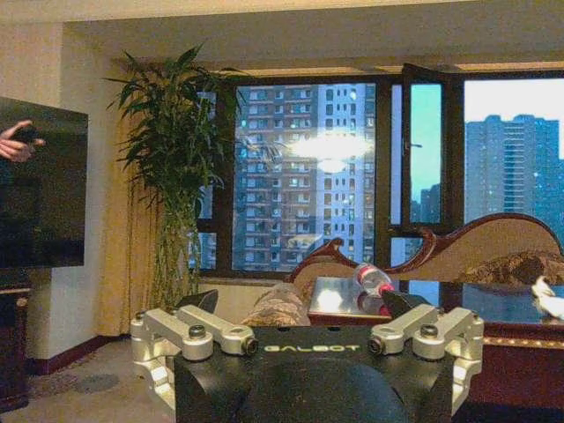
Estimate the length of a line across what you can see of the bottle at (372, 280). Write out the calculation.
Physical size ≈ 6.4 cm
Edges: (364, 289), (382, 271)
Size in pixels = √((382 − 364)² + (289 − 271)²) = 25 px
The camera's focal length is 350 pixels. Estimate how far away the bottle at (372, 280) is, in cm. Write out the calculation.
Distance from the camera = focal length × physical size / size in pixels = 350 × 6.4 / 25 = 89.6 cm
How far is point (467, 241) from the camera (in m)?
2.076
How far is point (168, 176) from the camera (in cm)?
207.6
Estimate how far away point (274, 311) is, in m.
1.378
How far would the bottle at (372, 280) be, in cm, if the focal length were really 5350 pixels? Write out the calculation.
Distance from the camera = focal length × physical size / size in pixels = 5350 × 6.4 / 25 = 1369.6 cm
